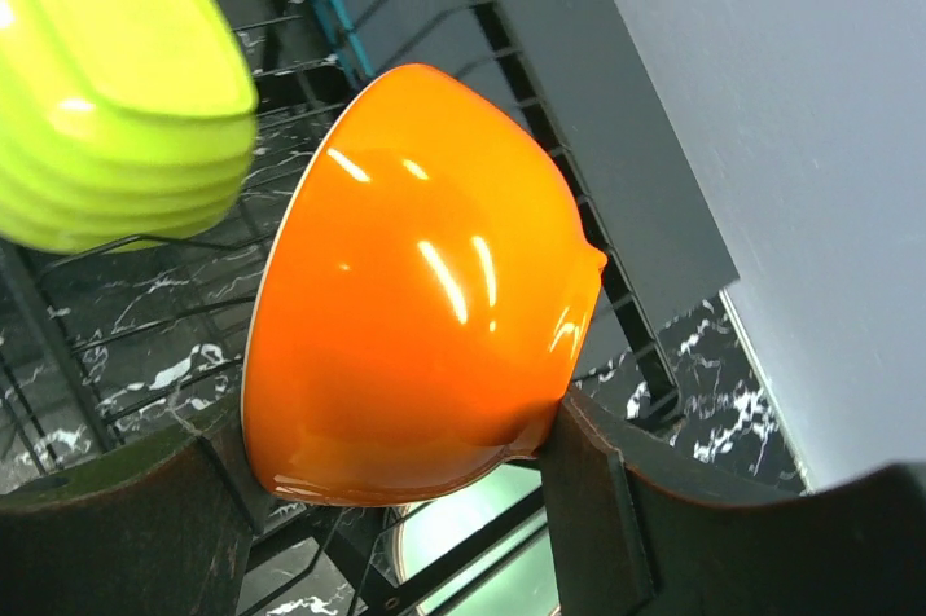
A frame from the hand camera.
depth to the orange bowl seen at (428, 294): 4.0 in
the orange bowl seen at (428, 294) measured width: 2.6 in
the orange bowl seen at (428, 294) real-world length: 3.6 in
